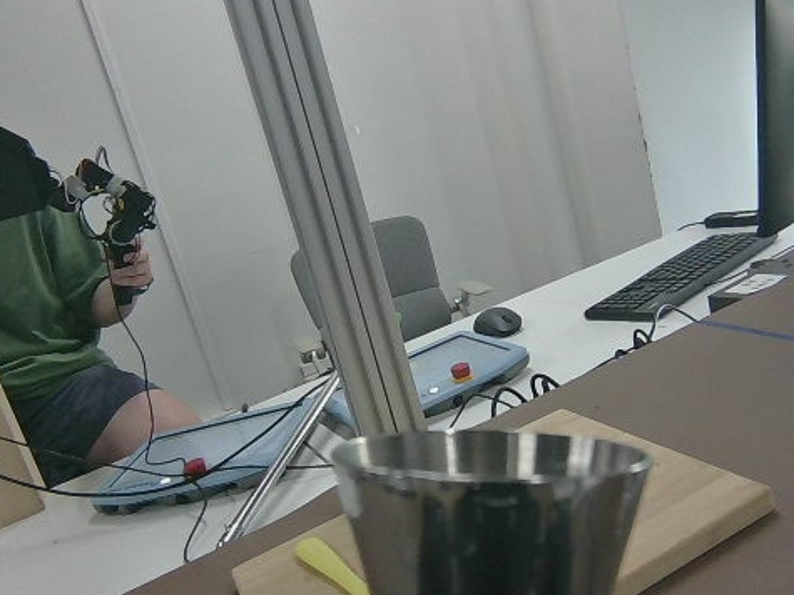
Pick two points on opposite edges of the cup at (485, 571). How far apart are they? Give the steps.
Actual span ≈ 5.5 cm
Edge pixels: (365, 571), (617, 571)
Apparent span = 617 − 365 = 252 px
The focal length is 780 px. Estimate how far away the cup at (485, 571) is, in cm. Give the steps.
Distance = focal length × actual span / apparent span = 780 × 5.5 / 252 = 17.0 cm
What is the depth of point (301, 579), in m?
0.57
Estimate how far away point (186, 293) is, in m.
2.53
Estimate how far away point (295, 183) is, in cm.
65.4
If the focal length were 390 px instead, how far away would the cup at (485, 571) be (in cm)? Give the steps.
Distance = focal length × actual span / apparent span = 390 × 5.5 / 252 = 8.5 cm
